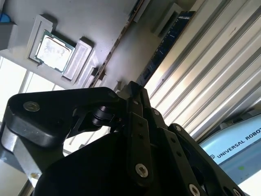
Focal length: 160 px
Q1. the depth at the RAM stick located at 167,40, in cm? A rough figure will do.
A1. ~15 centimeters

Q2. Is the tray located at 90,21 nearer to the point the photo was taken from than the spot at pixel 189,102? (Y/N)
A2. Y

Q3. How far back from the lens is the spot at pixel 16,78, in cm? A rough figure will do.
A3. ~22 centimeters

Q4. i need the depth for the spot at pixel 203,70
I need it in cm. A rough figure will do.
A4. ~22 centimeters

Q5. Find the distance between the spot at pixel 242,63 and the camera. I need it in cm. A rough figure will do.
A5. ~21 centimeters

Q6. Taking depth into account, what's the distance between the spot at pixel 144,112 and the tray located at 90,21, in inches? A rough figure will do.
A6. ~5 inches

